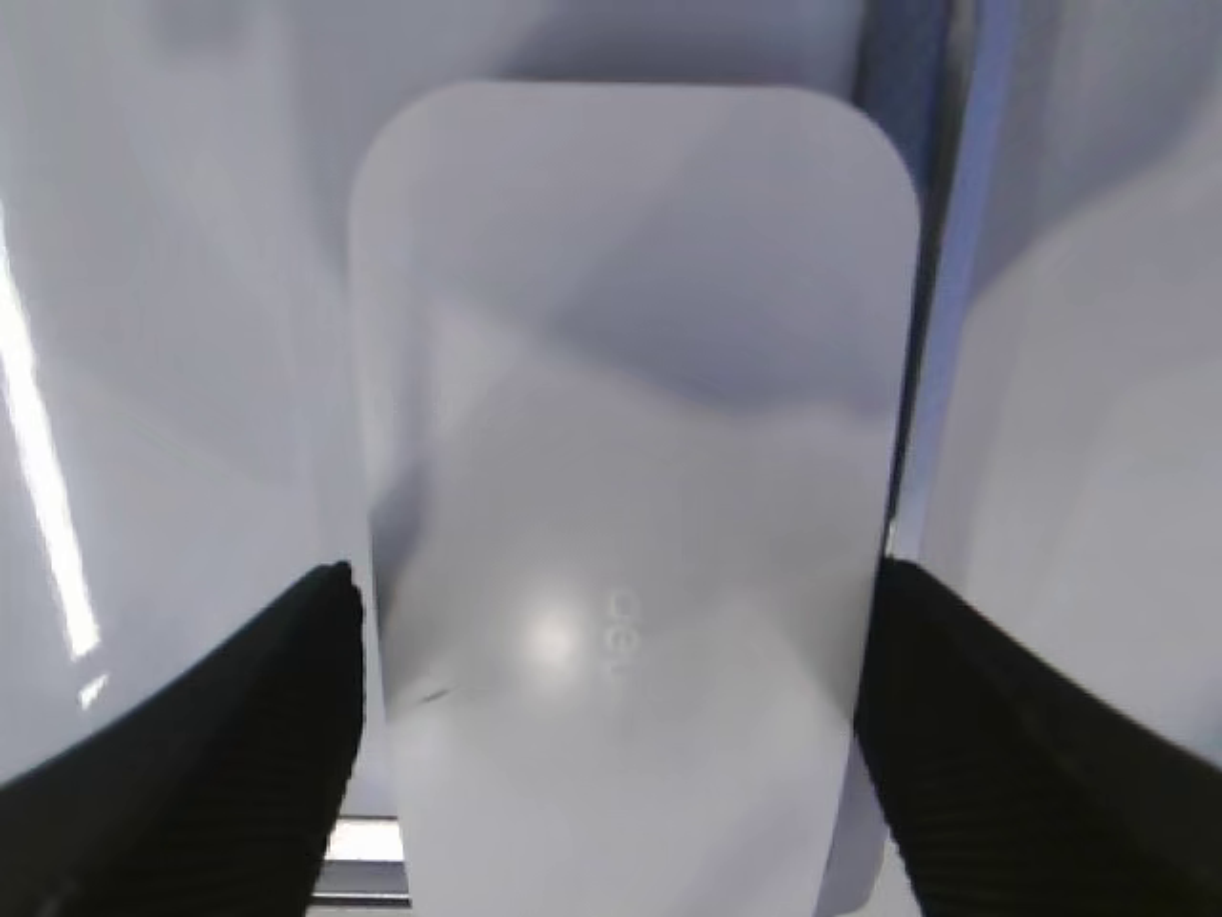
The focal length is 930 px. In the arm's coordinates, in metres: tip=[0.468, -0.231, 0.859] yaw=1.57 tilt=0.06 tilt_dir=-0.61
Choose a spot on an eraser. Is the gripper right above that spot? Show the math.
Eraser: at (632, 516)
Spot straight below the gripper: (606, 620)
Gap right in the image ≈ 0.003 m
Gap up in the image ≈ 0.018 m
Image right, in the arm's axes = (cos(yaw), sin(yaw)) = (cos(1.57), sin(1.57)) = (0.001, 1.000)
Image up, in the arm's axes = (-sin(yaw), cos(yaw)) = (-1.000, 0.001)
Move = gap right * image right + gap up * image up = 0.003 * (0.001, 1.000) + 0.018 * (-1.000, 0.001) = (-0.018, 0.003) m
Goal = tip + move = (0.468, -0.231) + (-0.018, 0.003) = (0.450, -0.228) m
Distance to move = sqrt((-0.018)^2 + 0.003^2) = 0.018 m
Lined up (within 0.02 m)? 0.018 < 0.02, so yes
